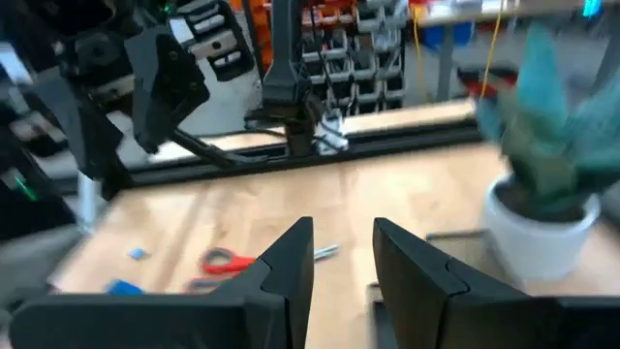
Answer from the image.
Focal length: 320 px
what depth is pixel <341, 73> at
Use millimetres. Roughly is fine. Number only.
2036
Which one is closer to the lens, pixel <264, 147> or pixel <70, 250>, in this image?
pixel <70, 250>
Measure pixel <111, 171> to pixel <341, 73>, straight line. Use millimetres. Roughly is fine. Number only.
1704
